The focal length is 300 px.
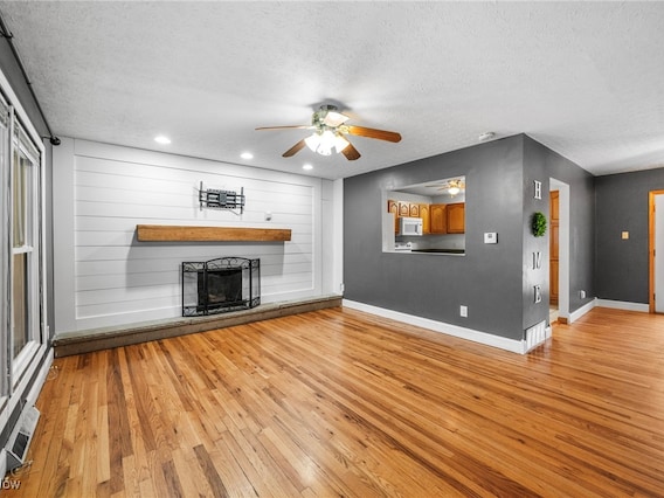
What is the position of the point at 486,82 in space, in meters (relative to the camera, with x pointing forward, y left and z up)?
(2.24, -1.15, 1.24)

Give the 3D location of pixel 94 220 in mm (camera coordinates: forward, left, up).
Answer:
(3670, 2926, 353)

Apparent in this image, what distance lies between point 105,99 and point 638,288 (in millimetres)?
7974

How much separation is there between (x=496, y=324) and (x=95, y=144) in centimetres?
532

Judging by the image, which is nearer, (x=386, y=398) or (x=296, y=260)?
(x=386, y=398)

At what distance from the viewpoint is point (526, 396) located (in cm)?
245

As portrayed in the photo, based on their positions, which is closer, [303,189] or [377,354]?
[377,354]

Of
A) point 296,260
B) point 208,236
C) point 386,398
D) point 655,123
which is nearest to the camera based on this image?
point 386,398

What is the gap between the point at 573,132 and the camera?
3.27m

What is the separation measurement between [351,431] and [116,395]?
1934 mm

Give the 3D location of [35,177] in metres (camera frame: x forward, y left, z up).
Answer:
(2.76, 2.75, 0.67)

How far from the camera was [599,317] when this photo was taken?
16.1 feet

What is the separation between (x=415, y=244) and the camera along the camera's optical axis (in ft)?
23.9

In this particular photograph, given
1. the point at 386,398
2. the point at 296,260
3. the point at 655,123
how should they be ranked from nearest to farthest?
the point at 386,398
the point at 655,123
the point at 296,260

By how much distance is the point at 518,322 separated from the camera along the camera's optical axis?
3.40 metres

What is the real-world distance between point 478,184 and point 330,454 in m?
3.36

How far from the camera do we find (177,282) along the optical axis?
4.26 meters

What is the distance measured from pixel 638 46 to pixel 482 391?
8.48 ft

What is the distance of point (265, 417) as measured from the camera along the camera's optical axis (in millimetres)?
2157

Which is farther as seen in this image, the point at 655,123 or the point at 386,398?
the point at 655,123

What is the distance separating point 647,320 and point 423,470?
5277mm

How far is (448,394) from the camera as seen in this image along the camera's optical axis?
248 centimetres

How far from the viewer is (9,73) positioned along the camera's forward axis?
1929mm
